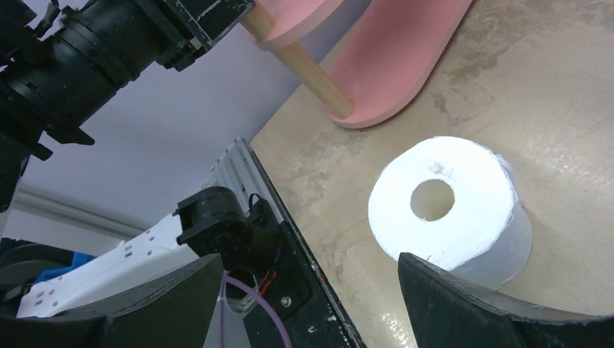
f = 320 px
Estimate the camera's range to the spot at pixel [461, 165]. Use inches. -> 9.6
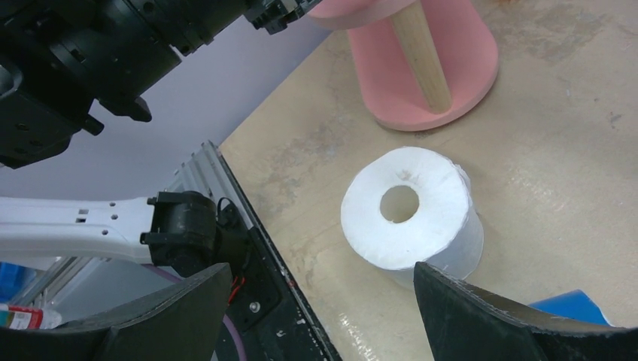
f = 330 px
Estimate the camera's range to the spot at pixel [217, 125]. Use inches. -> 26.2
